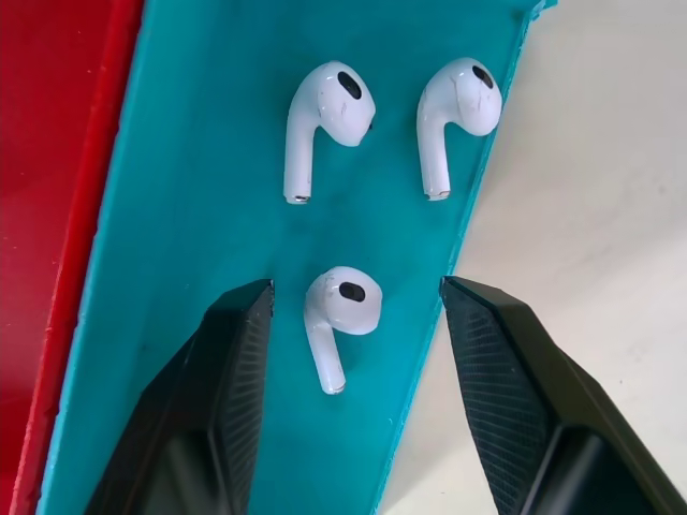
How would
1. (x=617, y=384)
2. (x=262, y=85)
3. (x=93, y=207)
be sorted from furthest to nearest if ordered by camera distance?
(x=617, y=384)
(x=262, y=85)
(x=93, y=207)

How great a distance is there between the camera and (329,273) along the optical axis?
0.10 metres

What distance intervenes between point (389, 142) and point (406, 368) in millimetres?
61

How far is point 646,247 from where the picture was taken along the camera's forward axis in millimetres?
124

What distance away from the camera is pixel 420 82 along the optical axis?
10.7 centimetres

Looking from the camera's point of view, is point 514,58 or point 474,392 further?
point 514,58

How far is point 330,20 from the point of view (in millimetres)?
102

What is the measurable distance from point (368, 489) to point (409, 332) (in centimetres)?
4.9

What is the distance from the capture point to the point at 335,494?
0.12 m

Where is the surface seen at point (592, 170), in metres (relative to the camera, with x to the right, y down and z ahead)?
(0.072, -0.024, 0.119)

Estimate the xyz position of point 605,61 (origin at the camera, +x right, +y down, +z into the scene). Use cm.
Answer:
(7.4, -5.3, 11.5)

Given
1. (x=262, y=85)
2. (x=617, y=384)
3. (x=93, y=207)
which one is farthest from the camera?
(x=617, y=384)

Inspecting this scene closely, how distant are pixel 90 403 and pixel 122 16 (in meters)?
0.07

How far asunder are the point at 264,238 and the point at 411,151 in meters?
0.04

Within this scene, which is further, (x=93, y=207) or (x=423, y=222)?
(x=423, y=222)

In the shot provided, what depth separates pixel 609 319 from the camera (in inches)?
4.97

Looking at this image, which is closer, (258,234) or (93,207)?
(93,207)

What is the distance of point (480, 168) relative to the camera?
0.368 ft

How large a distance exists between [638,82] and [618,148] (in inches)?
0.73

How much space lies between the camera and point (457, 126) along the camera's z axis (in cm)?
10.8

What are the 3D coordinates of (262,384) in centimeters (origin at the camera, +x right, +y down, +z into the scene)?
(-1.6, 2.8, 9.1)

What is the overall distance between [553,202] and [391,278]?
2.04 inches

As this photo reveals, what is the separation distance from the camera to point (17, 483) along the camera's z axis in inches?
2.92
